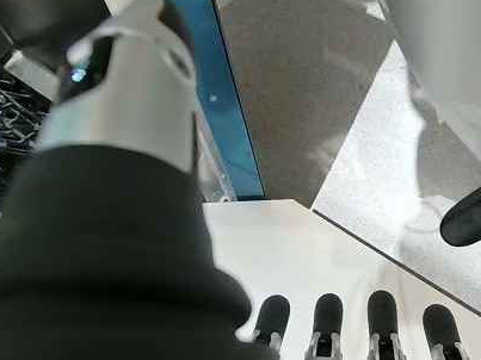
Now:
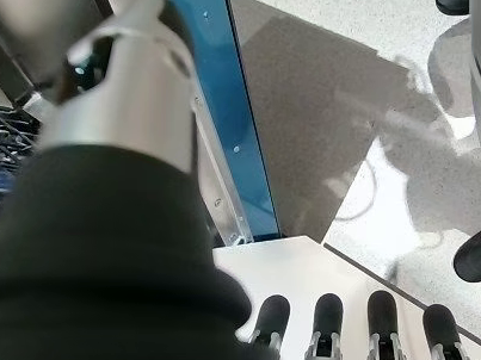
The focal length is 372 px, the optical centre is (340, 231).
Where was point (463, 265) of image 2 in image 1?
[450, 229]
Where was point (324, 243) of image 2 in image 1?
[312, 209]
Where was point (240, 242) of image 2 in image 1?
[223, 201]
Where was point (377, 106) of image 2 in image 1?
[367, 67]
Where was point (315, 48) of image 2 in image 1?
[303, 5]
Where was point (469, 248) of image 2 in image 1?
[456, 212]
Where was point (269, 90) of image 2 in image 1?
[256, 50]
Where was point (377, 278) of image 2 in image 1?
[365, 243]
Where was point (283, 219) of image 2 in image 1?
[269, 182]
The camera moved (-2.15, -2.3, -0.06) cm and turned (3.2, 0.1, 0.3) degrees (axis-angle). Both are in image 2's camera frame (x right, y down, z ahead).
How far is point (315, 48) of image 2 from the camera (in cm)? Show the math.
In image 1: (303, 5)
Lens distortion: too large to triangulate
Depth by eye ≈ 67.5 cm
